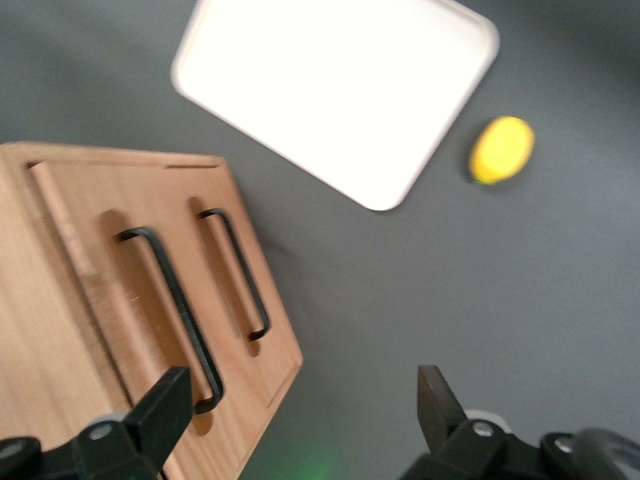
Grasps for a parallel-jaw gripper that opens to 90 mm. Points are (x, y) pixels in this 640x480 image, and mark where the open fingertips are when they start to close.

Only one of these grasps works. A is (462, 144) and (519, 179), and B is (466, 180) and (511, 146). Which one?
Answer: A

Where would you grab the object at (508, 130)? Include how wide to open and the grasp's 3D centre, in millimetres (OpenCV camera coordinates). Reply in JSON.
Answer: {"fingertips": [[470, 138], [523, 167]], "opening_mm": 74, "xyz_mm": [216, -110, 481]}

